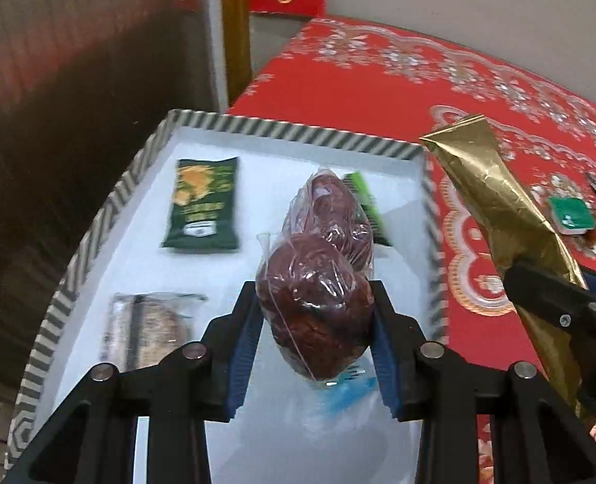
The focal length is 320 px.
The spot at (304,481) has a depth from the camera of 13.9 cm.
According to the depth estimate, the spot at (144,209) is 23.3 cm from the camera.
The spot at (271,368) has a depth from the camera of 17.6 cm.
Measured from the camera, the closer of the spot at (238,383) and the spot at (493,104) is the spot at (238,383).
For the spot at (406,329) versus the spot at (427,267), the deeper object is the spot at (427,267).
